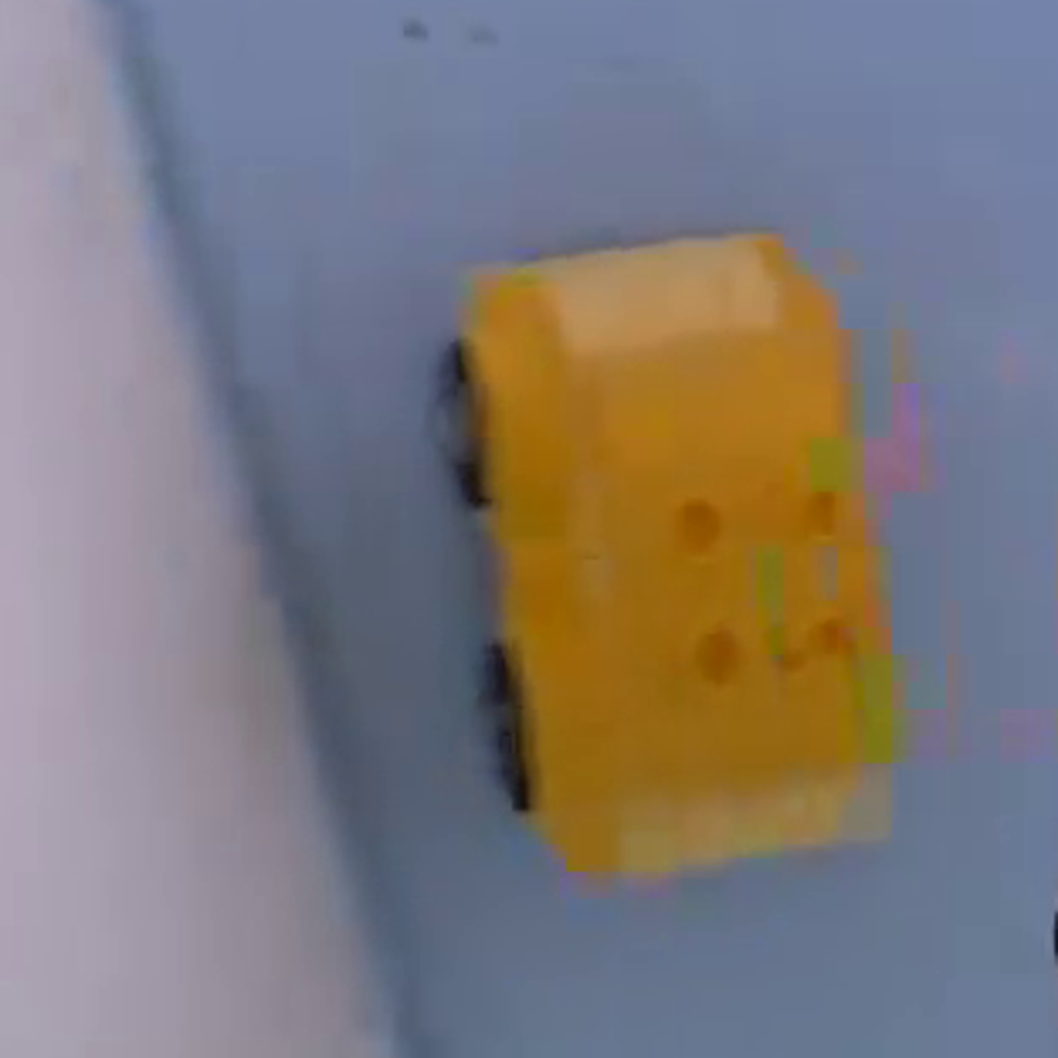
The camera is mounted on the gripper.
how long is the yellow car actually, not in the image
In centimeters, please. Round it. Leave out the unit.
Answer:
9
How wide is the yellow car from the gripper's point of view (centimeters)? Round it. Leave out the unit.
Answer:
6
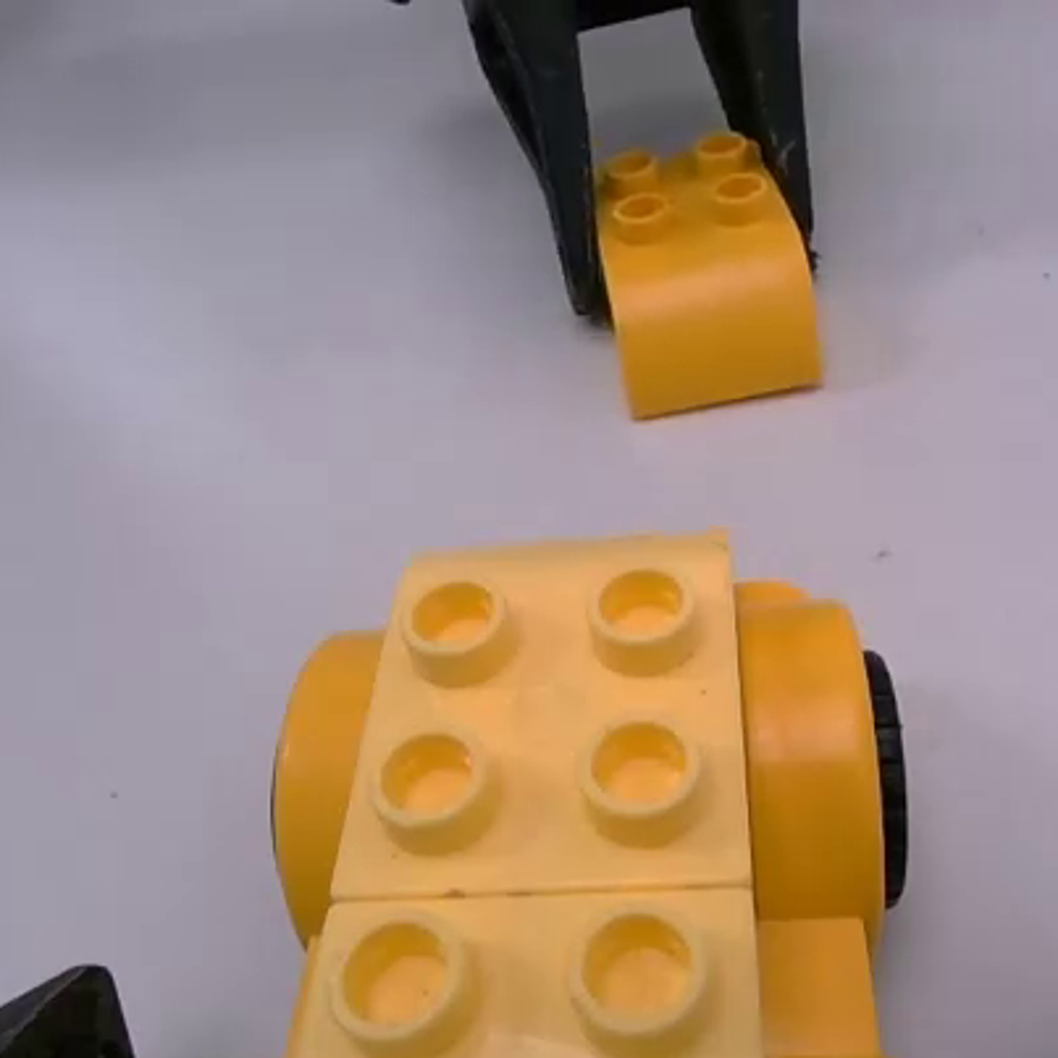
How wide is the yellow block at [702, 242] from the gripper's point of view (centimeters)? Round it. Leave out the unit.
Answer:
3
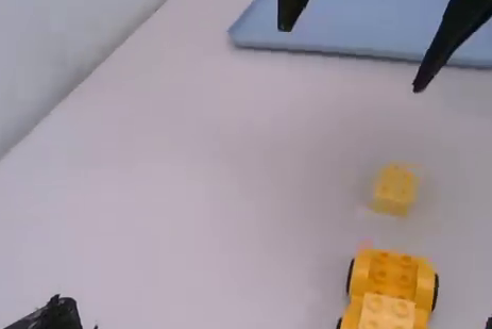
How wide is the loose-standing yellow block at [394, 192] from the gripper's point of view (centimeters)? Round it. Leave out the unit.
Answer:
3
